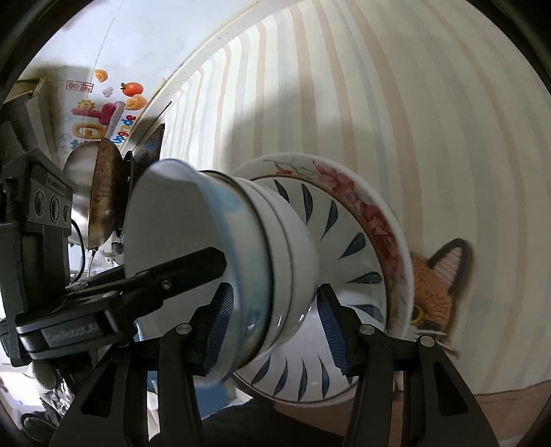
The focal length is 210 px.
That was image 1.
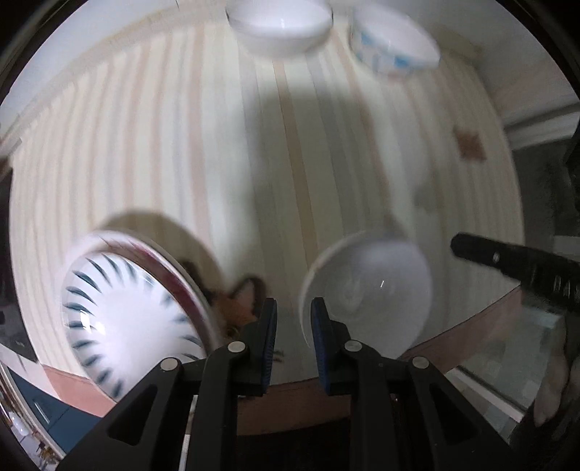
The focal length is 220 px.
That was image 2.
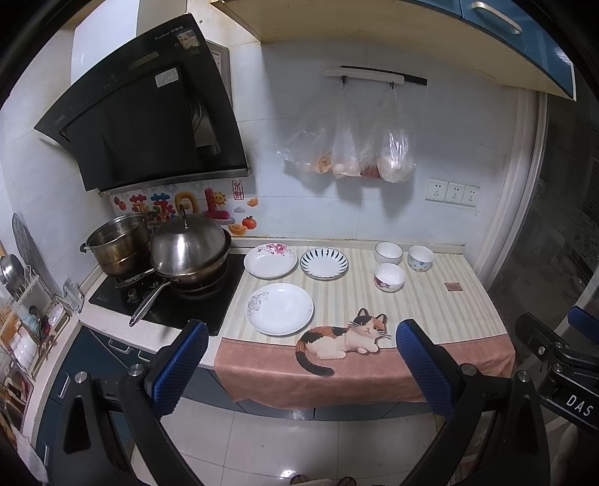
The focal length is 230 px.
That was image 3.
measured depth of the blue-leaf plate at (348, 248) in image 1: 115mm
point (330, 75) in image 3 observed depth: 532mm
